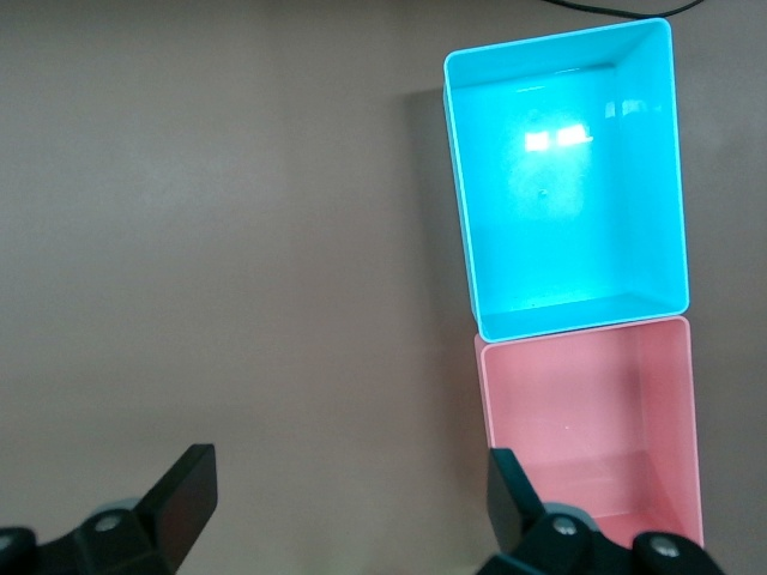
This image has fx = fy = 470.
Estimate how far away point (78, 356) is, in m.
0.640
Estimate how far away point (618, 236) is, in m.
0.613
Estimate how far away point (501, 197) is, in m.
0.609
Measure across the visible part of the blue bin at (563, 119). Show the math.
Real size: about 32.1 cm
Edges: (553, 36), (592, 326)
Apparent size = sqrt((592 - 553)^2 + (326 - 36)^2) = 293 px
